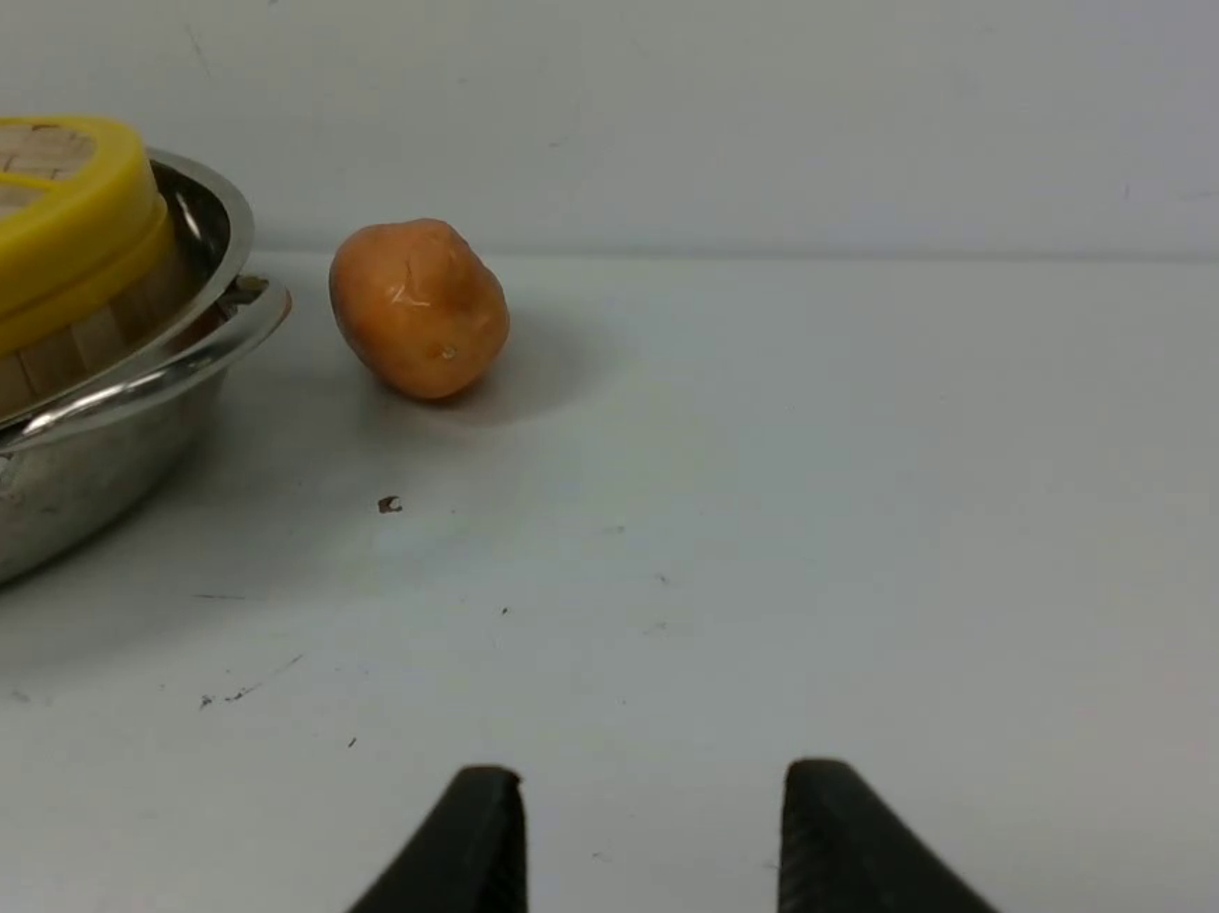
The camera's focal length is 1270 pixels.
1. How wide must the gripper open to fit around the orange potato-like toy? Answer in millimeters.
Close to 70 millimeters.
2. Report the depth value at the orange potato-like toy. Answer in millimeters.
The camera is 445 millimeters from the orange potato-like toy.
